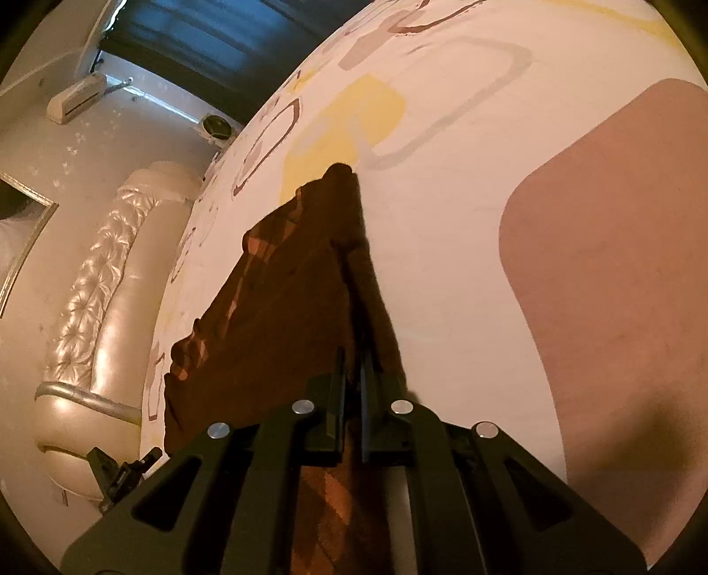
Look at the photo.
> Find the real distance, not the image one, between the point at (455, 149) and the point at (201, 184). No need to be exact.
It's about 78 inches.
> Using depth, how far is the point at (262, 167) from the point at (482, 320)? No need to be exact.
Approximately 19 inches.
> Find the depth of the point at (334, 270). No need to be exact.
About 6 inches from the camera.
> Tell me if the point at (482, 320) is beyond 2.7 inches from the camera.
yes
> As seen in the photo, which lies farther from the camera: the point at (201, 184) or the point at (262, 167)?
That's the point at (201, 184).
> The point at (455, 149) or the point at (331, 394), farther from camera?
The point at (455, 149), by depth.
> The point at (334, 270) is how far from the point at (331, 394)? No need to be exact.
3 inches or so.
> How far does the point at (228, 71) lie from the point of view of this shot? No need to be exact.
I'd estimate 78 inches.
